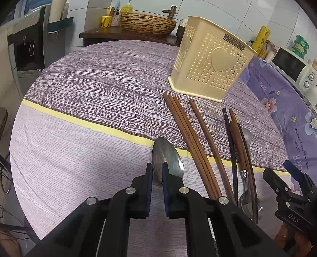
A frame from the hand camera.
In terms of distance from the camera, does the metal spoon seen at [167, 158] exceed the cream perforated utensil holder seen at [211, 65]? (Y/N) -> N
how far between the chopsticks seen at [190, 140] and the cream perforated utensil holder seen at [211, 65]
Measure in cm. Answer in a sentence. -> The distance of the chopsticks seen at [190, 140] from the cream perforated utensil holder seen at [211, 65] is about 14.6 cm.
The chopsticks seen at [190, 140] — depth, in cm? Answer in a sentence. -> The z-distance from the camera to the chopsticks seen at [190, 140] is 17.0 cm.
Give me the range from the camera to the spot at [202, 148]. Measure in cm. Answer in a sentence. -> Along the camera's viewing axis, the spot at [202, 148] is 16.5 cm out.
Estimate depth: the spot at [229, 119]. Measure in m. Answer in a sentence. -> The spot at [229, 119] is at a depth of 0.246 m.
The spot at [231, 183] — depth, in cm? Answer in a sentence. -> In this image, the depth of the spot at [231, 183] is roughly 14.6 cm.
